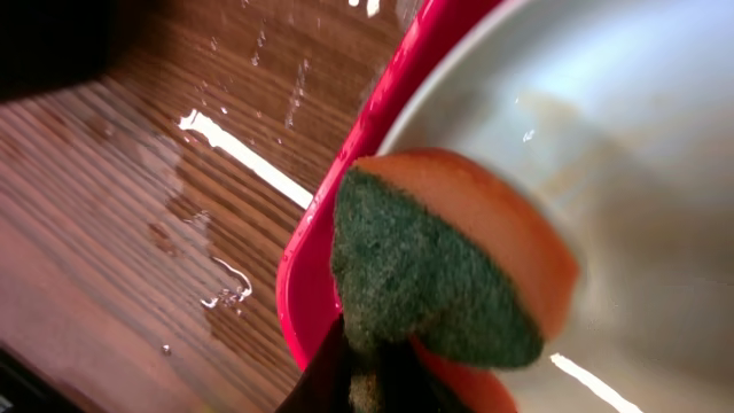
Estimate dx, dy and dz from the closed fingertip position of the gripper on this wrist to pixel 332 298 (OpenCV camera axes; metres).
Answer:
(-0.012, -0.002, 0.036)

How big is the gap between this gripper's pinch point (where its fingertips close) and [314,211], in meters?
0.04

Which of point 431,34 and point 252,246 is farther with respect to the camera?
point 252,246

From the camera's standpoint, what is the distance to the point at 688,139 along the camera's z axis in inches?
3.10

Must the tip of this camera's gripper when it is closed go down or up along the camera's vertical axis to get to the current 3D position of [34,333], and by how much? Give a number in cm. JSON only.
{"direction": "down", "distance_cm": 4.4}

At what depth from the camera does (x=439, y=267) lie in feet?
0.25

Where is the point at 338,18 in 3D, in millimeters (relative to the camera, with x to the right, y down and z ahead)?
(-8, -52, 101)

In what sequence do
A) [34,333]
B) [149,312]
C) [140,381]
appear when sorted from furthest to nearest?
[34,333] > [140,381] > [149,312]

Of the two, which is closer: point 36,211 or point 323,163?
point 323,163

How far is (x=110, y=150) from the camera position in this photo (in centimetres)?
14.9

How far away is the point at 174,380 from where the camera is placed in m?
0.19

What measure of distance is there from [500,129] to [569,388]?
2.99 inches

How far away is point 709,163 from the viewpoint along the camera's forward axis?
0.259 feet

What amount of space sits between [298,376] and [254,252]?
59 mm

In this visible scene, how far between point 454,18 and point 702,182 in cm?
6.5

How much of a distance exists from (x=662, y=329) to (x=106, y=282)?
8.75 inches

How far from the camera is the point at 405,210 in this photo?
0.08 metres

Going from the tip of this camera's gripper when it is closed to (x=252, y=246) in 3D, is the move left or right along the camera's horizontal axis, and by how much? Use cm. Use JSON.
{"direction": "left", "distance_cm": 4.2}

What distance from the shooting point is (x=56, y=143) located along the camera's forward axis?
158 mm

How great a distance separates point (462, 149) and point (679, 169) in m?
0.05

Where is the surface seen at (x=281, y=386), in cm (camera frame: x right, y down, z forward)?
(-3.8, 7.9, 16.4)

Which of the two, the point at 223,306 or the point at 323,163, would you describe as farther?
the point at 223,306

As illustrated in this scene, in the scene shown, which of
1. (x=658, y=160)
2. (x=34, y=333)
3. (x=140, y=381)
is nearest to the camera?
(x=658, y=160)

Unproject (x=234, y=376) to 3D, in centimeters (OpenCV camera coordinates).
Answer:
(-6.2, 7.9, 17.3)

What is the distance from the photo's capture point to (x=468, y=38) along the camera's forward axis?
81 mm

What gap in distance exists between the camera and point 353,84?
106 mm
